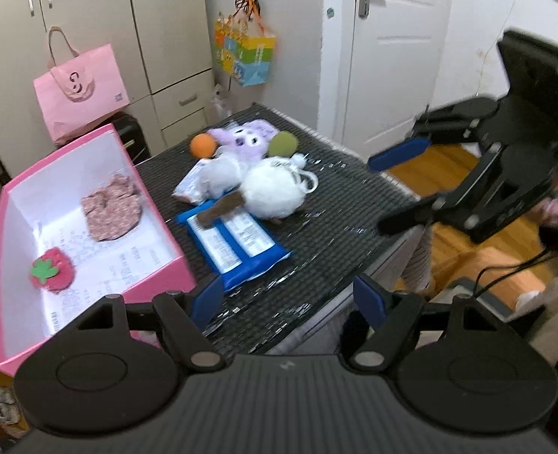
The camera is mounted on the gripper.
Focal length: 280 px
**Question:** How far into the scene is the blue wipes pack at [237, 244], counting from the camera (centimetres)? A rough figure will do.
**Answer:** about 31 cm

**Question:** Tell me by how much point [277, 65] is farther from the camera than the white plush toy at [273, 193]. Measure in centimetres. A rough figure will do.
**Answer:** about 58 cm

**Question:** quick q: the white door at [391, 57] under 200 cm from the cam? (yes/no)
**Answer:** yes

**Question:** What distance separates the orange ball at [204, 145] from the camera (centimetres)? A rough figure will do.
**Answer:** about 40 cm

